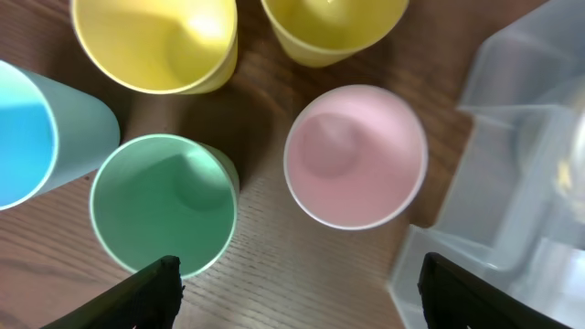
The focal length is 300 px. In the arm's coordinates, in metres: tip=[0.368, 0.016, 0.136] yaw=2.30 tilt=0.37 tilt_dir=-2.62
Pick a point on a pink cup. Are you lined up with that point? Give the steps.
Pink cup: at (356, 151)
Going straight down, the gripper lands at: (278, 189)
Gap right in the picture: about 0.063 m
Gap up in the picture: about 0.032 m
Picture right, in the arm's axes = (cos(yaw), sin(yaw)) = (cos(2.30), sin(2.30)) = (-0.666, 0.746)
Picture up, in the arm's axes = (-sin(yaw), cos(yaw)) = (-0.746, -0.666)
Move = gap right * picture right + gap up * picture up = 0.063 * (-0.666, 0.746) + 0.032 * (-0.746, -0.666) = (-0.066, 0.026) m
Goal = tip + move = (0.368, 0.016) + (-0.066, 0.026) = (0.302, 0.042) m
Distance to move = sqrt((-0.066)^2 + 0.026^2) = 0.071 m
Lined up (within 0.02 m)? 0.071 >= 0.02, so no
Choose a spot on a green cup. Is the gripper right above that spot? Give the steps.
Green cup: at (165, 188)
Going straight down, the gripper lands at: (278, 189)
Gap right in the picture: about -0.084 m
Gap up in the picture: about 0.003 m
Picture right, in the arm's axes = (cos(yaw), sin(yaw)) = (cos(2.30), sin(2.30)) = (-0.666, 0.746)
Picture up, in the arm's axes = (-sin(yaw), cos(yaw)) = (-0.746, -0.666)
Move = gap right * picture right + gap up * picture up = -0.084 * (-0.666, 0.746) + 0.003 * (-0.746, -0.666) = (0.054, -0.065) m
Goal = tip + move = (0.368, 0.016) + (0.054, -0.065) = (0.422, -0.049) m
Distance to move = sqrt(0.054^2 + (-0.065)^2) = 0.085 m
Lined up (within 0.02 m)? 0.085 >= 0.02, so no
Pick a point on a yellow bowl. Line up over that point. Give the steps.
Yellow bowl: at (159, 44)
Going straight down, the gripper lands at: (278, 189)
Gap right in the picture: about -0.085 m
Gap up in the picture: about 0.106 m
Picture right, in the arm's axes = (cos(yaw), sin(yaw)) = (cos(2.30), sin(2.30)) = (-0.666, 0.746)
Picture up, in the arm's axes = (-sin(yaw), cos(yaw)) = (-0.746, -0.666)
Move = gap right * picture right + gap up * picture up = -0.085 * (-0.666, 0.746) + 0.106 * (-0.746, -0.666) = (-0.022, -0.134) m
Goal = tip + move = (0.368, 0.016) + (-0.022, -0.134) = (0.346, -0.118) m
Distance to move = sqrt((-0.022)^2 + (-0.134)^2) = 0.136 m
Already lined up (within 0.02 m)? 0.136 >= 0.02, so no
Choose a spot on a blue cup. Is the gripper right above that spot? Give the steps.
Blue cup: at (59, 129)
Going straight down, the gripper lands at: (278, 189)
Gap right in the picture: about -0.112 m
Gap up in the picture: about 0.045 m
Picture right, in the arm's axes = (cos(yaw), sin(yaw)) = (cos(2.30), sin(2.30)) = (-0.666, 0.746)
Picture up, in the arm's axes = (-sin(yaw), cos(yaw)) = (-0.746, -0.666)
Move = gap right * picture right + gap up * picture up = -0.112 * (-0.666, 0.746) + 0.045 * (-0.746, -0.666) = (0.041, -0.114) m
Goal = tip + move = (0.368, 0.016) + (0.041, -0.114) = (0.409, -0.098) m
Distance to move = sqrt(0.041^2 + (-0.114)^2) = 0.121 m
Lined up (within 0.02 m)? 0.121 >= 0.02, so no
